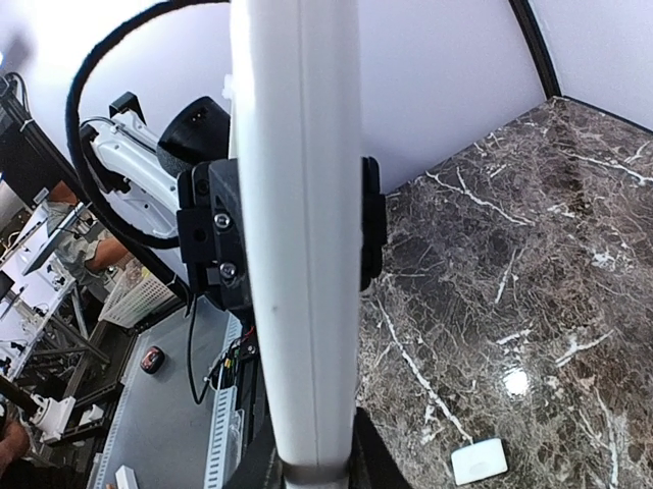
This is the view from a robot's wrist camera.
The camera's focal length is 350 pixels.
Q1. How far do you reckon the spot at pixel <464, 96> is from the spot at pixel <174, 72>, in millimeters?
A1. 578 millimeters.

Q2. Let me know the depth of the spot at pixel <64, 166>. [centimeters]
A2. 64.3 centimeters.

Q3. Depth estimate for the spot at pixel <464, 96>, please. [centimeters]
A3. 63.7 centimeters.

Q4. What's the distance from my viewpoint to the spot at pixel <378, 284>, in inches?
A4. 20.3 inches.

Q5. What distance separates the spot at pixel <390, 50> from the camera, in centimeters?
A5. 58.6 centimeters.

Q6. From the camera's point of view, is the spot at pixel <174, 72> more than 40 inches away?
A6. No.

